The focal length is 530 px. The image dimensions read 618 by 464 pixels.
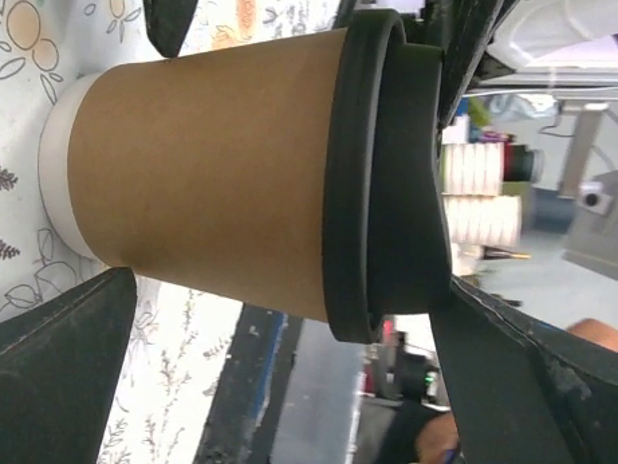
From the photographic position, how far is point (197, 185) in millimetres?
121

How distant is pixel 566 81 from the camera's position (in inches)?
31.62

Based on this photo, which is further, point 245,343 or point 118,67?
point 245,343

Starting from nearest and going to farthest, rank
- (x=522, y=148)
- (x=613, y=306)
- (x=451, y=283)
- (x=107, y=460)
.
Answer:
1. (x=451, y=283)
2. (x=107, y=460)
3. (x=613, y=306)
4. (x=522, y=148)

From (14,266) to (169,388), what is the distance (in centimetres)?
10.8

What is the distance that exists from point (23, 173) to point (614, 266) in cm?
88.9

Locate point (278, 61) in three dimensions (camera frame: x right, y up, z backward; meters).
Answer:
(-0.007, 0.040, -0.121)

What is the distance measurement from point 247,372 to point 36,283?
195mm

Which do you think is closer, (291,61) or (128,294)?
(291,61)

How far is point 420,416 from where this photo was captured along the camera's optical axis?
102.3 centimetres

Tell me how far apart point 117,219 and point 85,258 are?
0.038 meters

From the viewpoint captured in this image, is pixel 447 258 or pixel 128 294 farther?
pixel 128 294

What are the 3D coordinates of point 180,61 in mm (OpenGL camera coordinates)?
(-35, 46, -139)

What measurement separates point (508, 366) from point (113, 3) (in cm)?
15.7

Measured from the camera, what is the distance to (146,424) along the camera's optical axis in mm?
211

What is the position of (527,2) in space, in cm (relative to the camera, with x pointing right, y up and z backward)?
(17.1, 18.0, -41.2)

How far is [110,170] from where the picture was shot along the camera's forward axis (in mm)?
132

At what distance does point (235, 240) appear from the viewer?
12.1cm

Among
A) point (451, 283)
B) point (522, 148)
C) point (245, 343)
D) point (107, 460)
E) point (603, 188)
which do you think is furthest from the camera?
point (522, 148)

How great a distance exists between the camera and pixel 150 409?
0.212 meters

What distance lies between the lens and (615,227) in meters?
0.881

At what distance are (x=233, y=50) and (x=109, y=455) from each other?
5.83 inches

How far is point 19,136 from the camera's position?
135 millimetres
